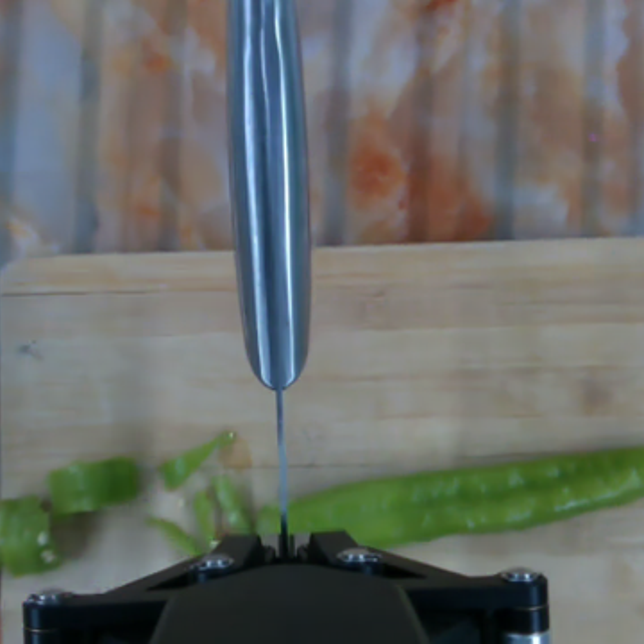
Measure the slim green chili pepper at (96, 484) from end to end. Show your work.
Real size ≈ 3.8 cm
Edge pixels: (50, 492), (139, 477)
Size in the image = √((139 − 50)² + (492 − 477)²) = 90 px
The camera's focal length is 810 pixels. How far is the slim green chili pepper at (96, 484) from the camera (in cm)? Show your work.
Distance from the camera = focal length × real size ÷ size in the image = 810 × 3.8 ÷ 90 = 34.2 cm
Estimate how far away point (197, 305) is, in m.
0.370
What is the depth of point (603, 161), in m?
0.384
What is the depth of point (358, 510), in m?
0.337
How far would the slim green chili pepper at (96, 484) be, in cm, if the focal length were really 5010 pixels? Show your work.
Distance from the camera = focal length × real size ÷ size in the image = 5010 × 3.8 ÷ 90 = 211.5 cm
